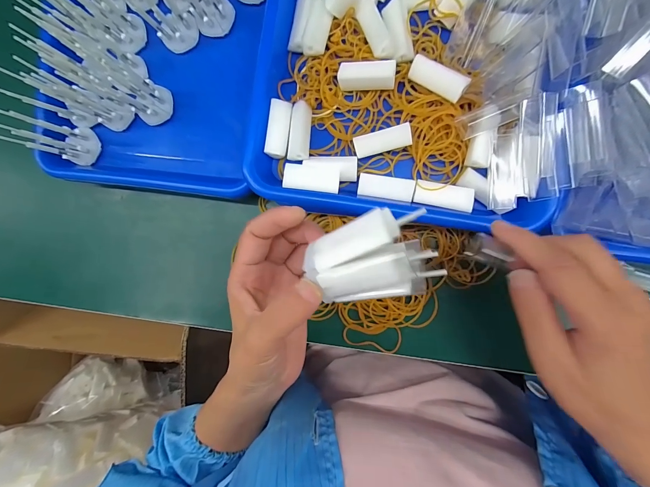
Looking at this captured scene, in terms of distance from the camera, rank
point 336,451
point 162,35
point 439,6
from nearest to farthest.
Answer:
point 336,451 → point 439,6 → point 162,35

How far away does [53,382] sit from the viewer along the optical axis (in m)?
0.559

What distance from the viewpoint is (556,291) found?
17.4 centimetres

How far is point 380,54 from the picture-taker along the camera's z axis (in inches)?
9.45

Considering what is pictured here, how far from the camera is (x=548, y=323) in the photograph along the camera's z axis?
7.07 inches

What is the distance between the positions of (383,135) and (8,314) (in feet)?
2.076

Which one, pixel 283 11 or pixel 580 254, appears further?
pixel 283 11

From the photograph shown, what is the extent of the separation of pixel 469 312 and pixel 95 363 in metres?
0.655

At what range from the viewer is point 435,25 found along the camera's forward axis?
0.254m

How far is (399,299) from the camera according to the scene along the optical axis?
0.914 ft

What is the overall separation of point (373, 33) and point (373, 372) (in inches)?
12.30

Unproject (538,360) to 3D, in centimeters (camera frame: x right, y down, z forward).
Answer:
(13.2, 7.2, 18.4)

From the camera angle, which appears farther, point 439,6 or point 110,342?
point 110,342

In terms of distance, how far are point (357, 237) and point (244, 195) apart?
0.155 m

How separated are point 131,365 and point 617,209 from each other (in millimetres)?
781

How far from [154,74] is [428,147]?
0.944 ft

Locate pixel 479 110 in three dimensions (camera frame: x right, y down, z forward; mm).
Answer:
(118, -102, 229)

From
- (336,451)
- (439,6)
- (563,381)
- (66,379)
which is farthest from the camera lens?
(66,379)

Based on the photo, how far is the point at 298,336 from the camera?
0.224m

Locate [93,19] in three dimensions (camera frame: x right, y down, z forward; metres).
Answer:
(-0.221, -0.214, 0.284)

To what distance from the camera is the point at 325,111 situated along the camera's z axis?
10.20 inches

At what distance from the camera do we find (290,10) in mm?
259

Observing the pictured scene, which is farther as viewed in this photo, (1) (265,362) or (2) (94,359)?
(2) (94,359)
